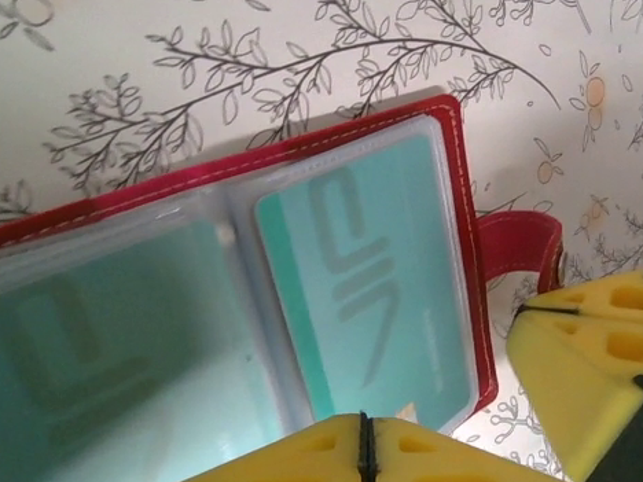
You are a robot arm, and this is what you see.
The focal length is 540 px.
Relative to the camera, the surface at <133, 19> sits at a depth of 10.7 cm.
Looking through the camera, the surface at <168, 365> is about 10.8 cm away.
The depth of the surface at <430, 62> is 15.0 cm.
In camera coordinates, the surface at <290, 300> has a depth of 12.2 cm.
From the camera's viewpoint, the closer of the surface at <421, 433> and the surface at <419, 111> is the surface at <421, 433>.
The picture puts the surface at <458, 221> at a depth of 15.5 cm.
